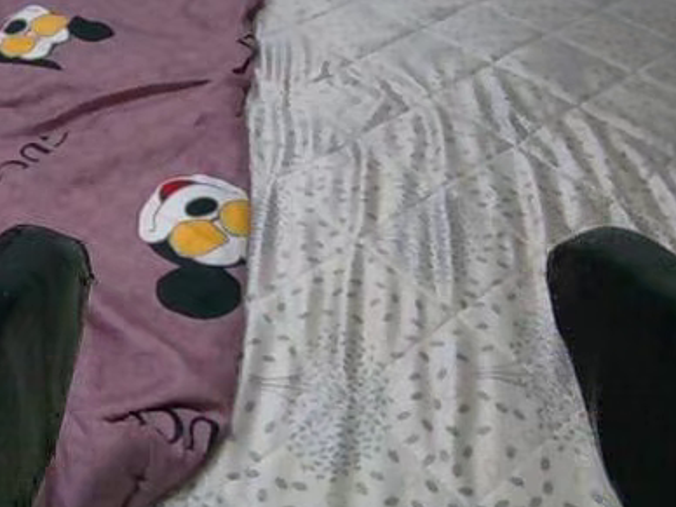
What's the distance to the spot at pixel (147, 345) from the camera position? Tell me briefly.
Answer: Its depth is about 0.426 m.
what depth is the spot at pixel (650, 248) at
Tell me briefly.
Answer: Its depth is about 0.092 m.
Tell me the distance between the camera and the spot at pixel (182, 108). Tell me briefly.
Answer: The spot at pixel (182, 108) sits about 0.592 m away.
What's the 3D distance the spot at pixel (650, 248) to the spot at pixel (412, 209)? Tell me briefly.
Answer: Close to 0.471 m.
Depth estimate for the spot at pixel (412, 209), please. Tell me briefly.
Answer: It's 0.562 m away.
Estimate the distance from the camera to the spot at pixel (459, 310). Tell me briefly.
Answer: That's 0.497 m.
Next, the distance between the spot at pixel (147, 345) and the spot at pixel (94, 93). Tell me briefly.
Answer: I get 0.277 m.
